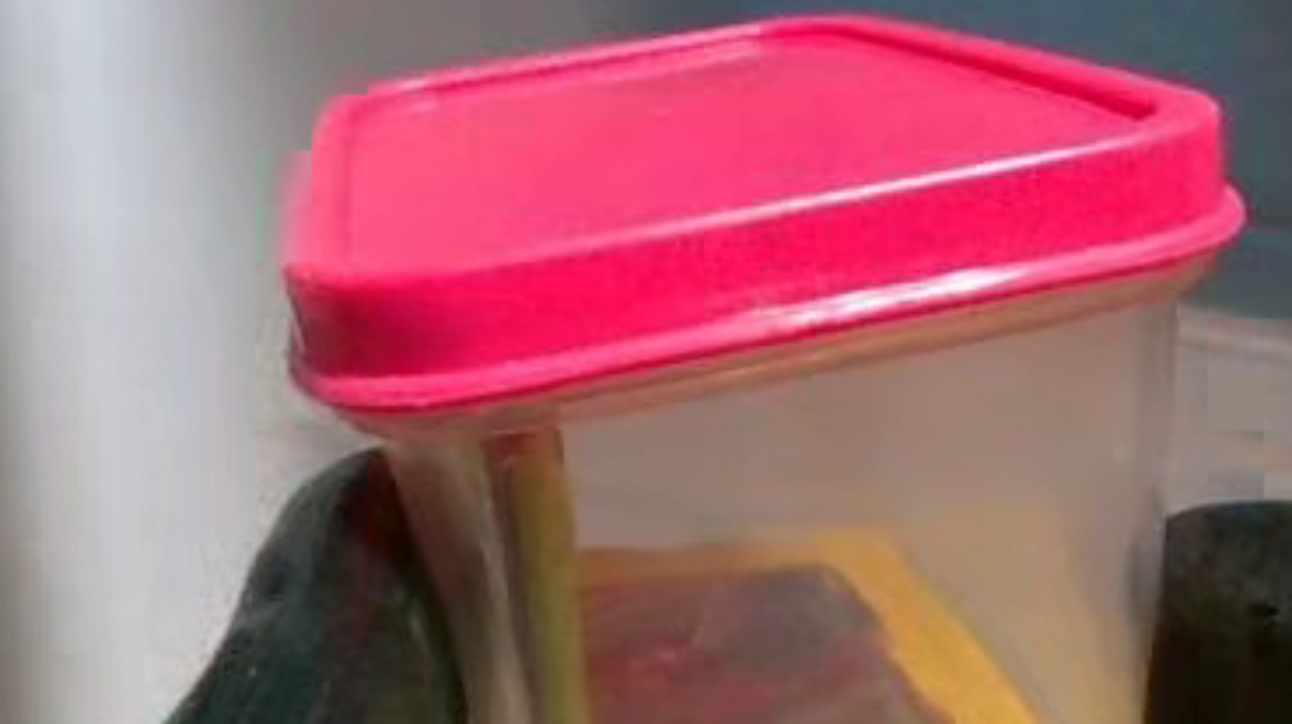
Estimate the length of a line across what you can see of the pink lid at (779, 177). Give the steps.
Actual span ~ 5.4 cm
Opposite edges: (283, 273), (1202, 97)
Apparent span = sqrt((1202 - 283)**2 + (273 - 97)**2) = 936 px
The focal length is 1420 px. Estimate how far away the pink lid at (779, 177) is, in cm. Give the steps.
Distance from the camera = focal length * actual span / apparent span = 1420 * 5.4 / 936 = 8.2 cm
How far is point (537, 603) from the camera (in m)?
0.084
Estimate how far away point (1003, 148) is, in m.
0.080
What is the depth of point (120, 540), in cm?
24.1
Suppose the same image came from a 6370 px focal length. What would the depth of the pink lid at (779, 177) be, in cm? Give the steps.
Distance from the camera = focal length * actual span / apparent span = 6370 * 5.4 / 936 = 36.8 cm
